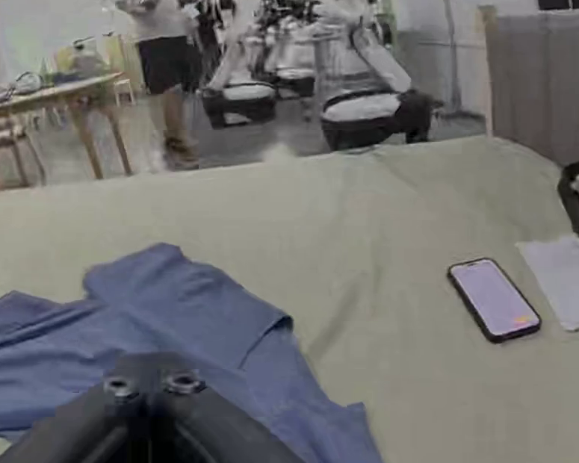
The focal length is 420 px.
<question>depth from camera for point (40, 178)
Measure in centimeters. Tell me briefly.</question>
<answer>319.5cm, roughly.</answer>
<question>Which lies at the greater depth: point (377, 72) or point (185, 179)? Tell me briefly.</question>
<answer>It would be point (377, 72).</answer>
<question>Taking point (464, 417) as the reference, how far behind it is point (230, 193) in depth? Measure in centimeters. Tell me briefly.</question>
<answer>Looks like 62.5cm.</answer>
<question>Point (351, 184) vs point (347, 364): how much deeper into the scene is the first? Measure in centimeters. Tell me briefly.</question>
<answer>Close to 51.5cm.</answer>
